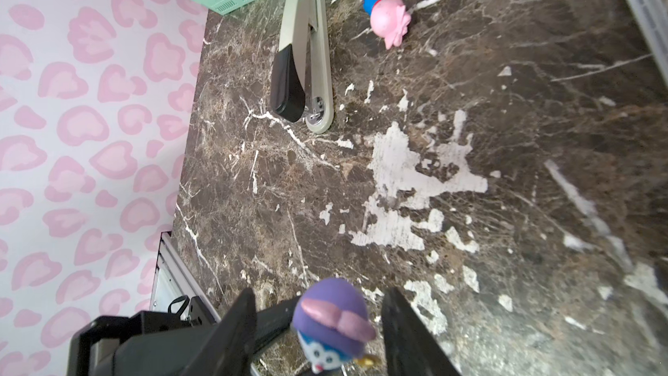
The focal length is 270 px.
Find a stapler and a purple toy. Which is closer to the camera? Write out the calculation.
Stapler: pixel (302, 94), depth ≈ 25.6 cm
Purple toy: pixel (331, 324), depth ≈ 9.0 cm
Depths: 9.0 < 25.6
Closer to the camera: purple toy
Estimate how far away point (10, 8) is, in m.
0.410
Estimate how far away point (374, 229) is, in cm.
23.2
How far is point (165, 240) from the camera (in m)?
0.590
